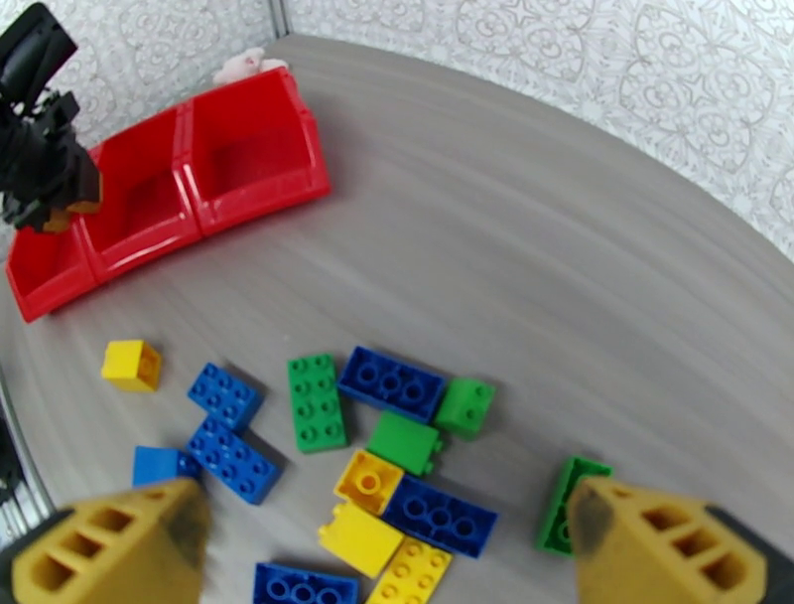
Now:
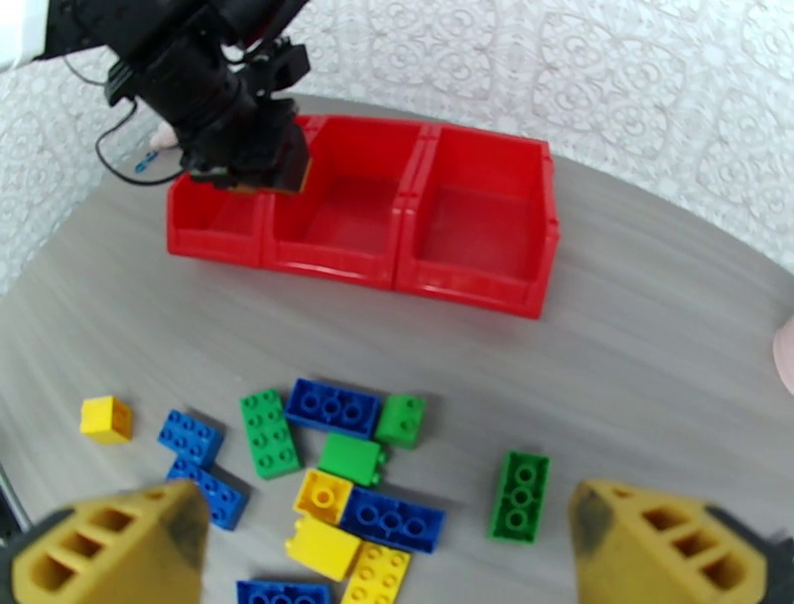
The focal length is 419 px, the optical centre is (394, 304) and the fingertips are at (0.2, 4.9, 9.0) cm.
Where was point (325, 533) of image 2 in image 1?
[365, 524]
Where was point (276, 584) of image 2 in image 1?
[300, 572]
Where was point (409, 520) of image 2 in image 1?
[459, 519]
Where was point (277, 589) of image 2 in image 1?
[300, 577]
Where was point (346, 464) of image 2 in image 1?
[399, 448]
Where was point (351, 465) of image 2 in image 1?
[404, 450]
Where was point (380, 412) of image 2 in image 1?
[444, 396]
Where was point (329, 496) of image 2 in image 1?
[375, 482]
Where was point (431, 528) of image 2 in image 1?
[481, 530]
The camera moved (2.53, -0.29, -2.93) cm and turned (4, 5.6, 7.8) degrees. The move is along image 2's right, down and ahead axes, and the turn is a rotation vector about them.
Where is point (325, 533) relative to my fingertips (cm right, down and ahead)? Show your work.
In image 1: (365, 524)
Lens distortion: too large to triangulate
Depth by eye ~ 22.7 cm
Right of the camera ~ -4.3 cm
Down from the camera ~ 14.3 cm
Offset = (right, down, depth) - fingertips = (-4.3, 14.3, 22.7) - (0.2, 4.9, 9.0) = (-4.5, 9.4, 13.7) cm
Between the fingers? no
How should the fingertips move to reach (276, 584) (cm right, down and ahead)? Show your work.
In image 1: (300, 572)
Lens distortion: too large to triangulate
Depth by eye ~ 21.3 cm
Right of the camera ~ -7.7 cm
Down from the camera ~ 18.1 cm
Offset = (right, down, depth) - fingertips = (-7.7, 18.1, 21.3) - (0.2, 4.9, 9.0) = (-7.9, 13.2, 12.3) cm
Between the fingers? no
